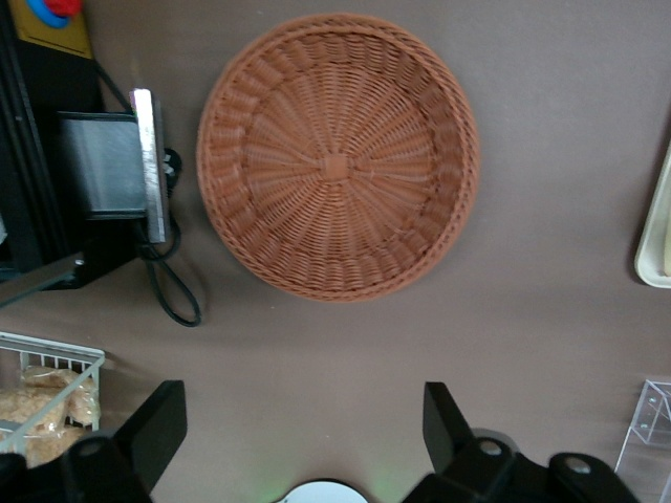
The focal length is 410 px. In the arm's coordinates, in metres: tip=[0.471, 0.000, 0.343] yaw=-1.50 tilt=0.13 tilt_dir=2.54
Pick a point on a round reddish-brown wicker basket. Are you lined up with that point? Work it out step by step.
Round reddish-brown wicker basket: pixel (339, 136)
Spot straight below the gripper: (348, 227)
Offset right in the picture: about -0.010 m
Offset up in the picture: about 0.103 m
Picture right, in the arm's axes = (cos(yaw), sin(yaw)) = (cos(-1.50), sin(-1.50)) = (0.071, -0.997)
Picture up, in the arm's axes = (-sin(yaw), cos(yaw)) = (0.997, 0.071)
Move = offset right * picture right + offset up * picture up = -0.010 * (0.071, -0.997) + 0.103 * (0.997, 0.071) = (0.102, 0.017) m
Goal = tip + move = (0.471, 0.000) + (0.102, 0.017) = (0.573, 0.017) m
Length of the move = sqrt(0.102^2 + 0.017^2) = 0.103 m
Lined up (within 0.02 m)? 0.103 >= 0.02, so no
